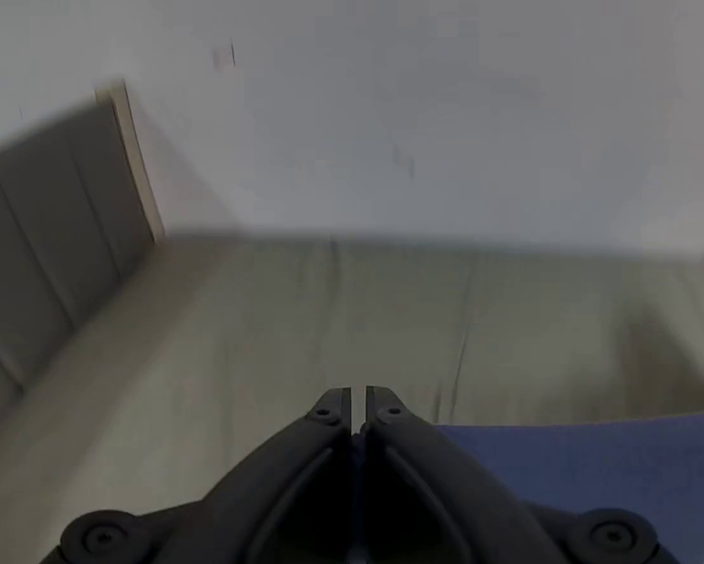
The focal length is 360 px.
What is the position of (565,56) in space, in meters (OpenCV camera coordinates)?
(0.358, -0.366, 0.455)

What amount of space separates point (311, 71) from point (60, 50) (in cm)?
64.5

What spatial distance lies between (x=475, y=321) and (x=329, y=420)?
46.5 centimetres

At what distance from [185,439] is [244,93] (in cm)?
57.5

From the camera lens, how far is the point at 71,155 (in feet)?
1.680

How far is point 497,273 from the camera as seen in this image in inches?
23.74

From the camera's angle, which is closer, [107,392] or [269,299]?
[107,392]

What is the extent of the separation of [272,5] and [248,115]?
21.3 centimetres

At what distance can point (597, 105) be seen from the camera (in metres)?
0.494

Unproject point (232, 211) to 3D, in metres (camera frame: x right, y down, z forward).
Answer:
(-0.265, -0.153, 0.766)

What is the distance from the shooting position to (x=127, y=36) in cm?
52.9

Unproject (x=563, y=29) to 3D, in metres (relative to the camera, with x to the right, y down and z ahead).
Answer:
(0.348, -0.401, 0.427)

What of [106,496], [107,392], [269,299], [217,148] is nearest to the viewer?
[106,496]

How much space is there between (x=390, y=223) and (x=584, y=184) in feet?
1.311

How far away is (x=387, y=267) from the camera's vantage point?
0.629 m

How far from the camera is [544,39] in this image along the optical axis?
447mm

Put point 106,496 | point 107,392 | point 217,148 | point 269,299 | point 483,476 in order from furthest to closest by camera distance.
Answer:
point 217,148
point 269,299
point 107,392
point 106,496
point 483,476

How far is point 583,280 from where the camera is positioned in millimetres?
572

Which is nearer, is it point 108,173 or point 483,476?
point 483,476

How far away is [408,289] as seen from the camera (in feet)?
1.923

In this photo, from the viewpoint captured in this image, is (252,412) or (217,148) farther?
(217,148)

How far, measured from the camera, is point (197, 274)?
2.107 ft

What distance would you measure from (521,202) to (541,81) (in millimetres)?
236
